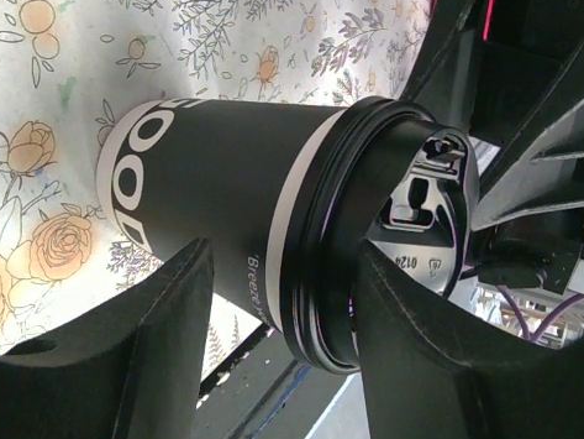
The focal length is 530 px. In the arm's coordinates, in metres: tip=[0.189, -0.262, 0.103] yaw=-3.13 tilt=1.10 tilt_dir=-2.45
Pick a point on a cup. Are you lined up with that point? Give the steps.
Cup: at (221, 171)
Where the gripper would land if lowered vertically: (282, 243)
Gap right in the image: about 0.005 m (as if seen from straight overhead; perspective puts the point's pixel left of the landing spot)
Gap up in the image: about 0.016 m
Image right, in the arm's axes = (cos(yaw), sin(yaw)) = (cos(-3.13), sin(-3.13)) = (-1.000, -0.012)
Image up, in the arm's axes = (-sin(yaw), cos(yaw)) = (0.012, -1.000)
Move = gap right * image right + gap up * image up = 0.005 * (-1.000, -0.012) + 0.016 * (0.012, -1.000) = (-0.005, -0.016) m
Target = tip + move = (0.189, -0.262) + (-0.005, -0.016) = (0.184, -0.278) m
Distance to move = sqrt((-0.005)^2 + (-0.016)^2) = 0.017 m
Lined up (within 0.02 m)? 0.017 < 0.02, so yes
